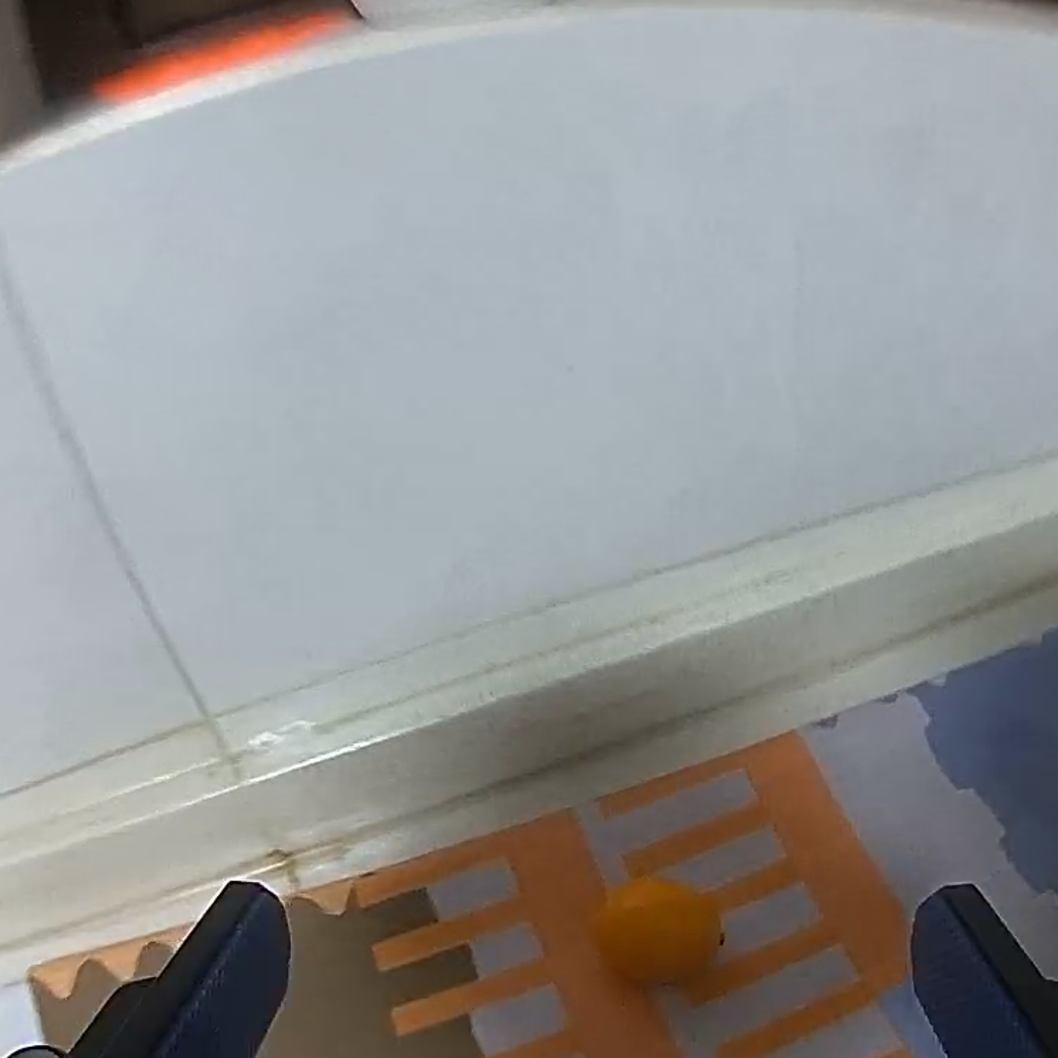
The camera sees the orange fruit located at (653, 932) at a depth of 243 mm.
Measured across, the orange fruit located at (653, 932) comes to 38 mm.
